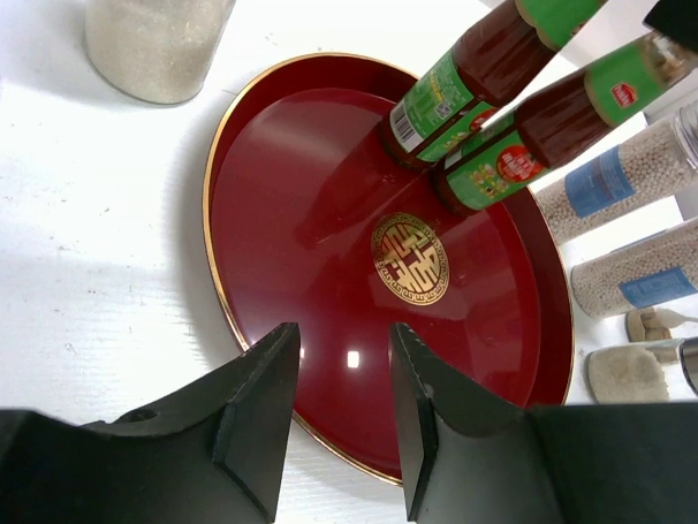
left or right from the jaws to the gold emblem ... right
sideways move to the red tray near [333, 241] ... left 1cm
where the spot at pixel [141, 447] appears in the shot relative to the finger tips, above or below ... below
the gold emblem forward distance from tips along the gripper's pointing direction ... 13cm
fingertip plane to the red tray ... 12cm
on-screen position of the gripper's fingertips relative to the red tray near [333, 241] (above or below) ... below
